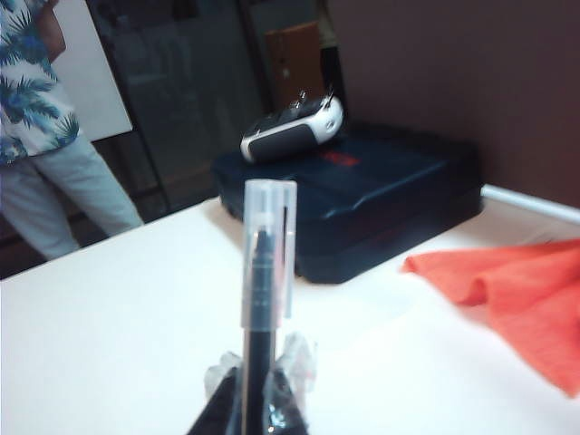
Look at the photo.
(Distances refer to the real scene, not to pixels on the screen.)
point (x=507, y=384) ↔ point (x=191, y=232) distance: 51.5 centimeters.
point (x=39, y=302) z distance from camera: 59.0 centimeters.
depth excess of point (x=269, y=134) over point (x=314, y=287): 13.1 centimeters.
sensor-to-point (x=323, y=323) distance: 41.3 centimeters.
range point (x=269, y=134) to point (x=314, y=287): 24.7 centimeters.
